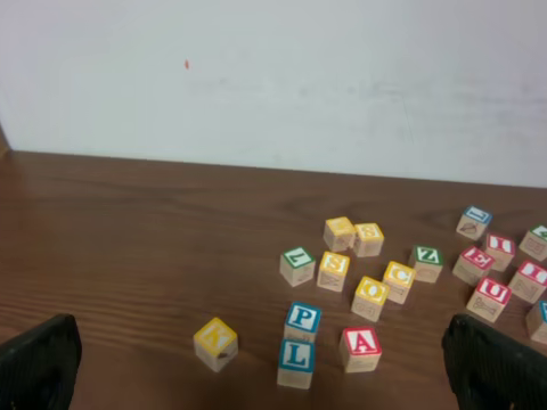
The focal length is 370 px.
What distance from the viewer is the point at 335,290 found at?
16.80 inches

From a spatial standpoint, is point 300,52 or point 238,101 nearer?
point 300,52

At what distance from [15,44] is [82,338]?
46.3 cm

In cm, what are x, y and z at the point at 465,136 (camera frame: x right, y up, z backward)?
(29.3, 10.6, -57.6)

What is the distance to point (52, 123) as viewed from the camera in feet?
2.021

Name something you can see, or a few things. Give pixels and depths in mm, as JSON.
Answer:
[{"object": "lone yellow-faced cube", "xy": [217, 341], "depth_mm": 338}]

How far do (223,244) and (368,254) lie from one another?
0.185 meters

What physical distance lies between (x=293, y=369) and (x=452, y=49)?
45.5 cm

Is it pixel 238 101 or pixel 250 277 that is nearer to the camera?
pixel 250 277

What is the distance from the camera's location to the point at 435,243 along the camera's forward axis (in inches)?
19.69

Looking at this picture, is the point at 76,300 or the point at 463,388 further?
the point at 76,300

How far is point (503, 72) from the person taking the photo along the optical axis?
51.7 centimetres

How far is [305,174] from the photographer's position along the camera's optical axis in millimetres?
620

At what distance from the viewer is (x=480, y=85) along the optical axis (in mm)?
529

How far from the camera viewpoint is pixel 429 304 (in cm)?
41.9

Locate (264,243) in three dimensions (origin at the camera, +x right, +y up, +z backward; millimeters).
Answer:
(-12, -50, -486)

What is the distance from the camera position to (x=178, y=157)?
637mm

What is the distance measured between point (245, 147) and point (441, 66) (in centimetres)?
31.1
